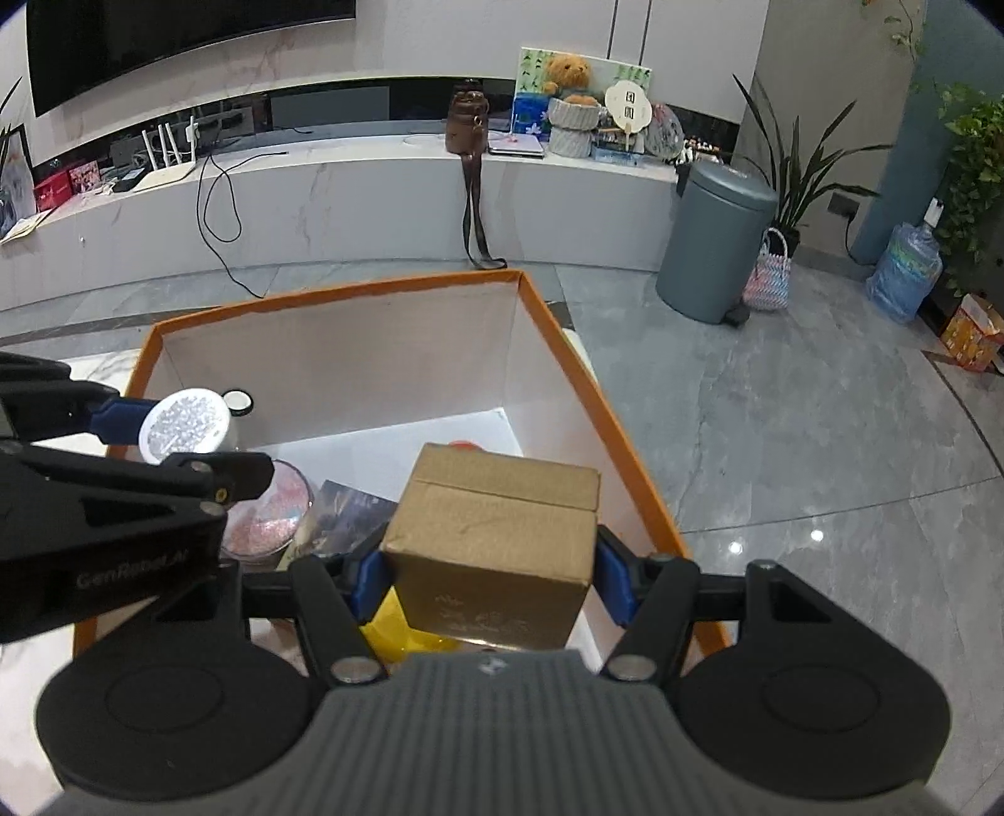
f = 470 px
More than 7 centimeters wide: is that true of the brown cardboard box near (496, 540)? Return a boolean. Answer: false
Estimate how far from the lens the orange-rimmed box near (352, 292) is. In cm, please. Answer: It's roughly 23.3 centimeters from the lens.
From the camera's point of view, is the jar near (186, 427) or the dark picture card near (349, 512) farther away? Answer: The dark picture card sits farther back.
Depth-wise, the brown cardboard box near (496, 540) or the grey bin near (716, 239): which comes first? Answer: That would be the brown cardboard box.
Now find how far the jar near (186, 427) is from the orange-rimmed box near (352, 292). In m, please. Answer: Estimated: 0.116 meters.
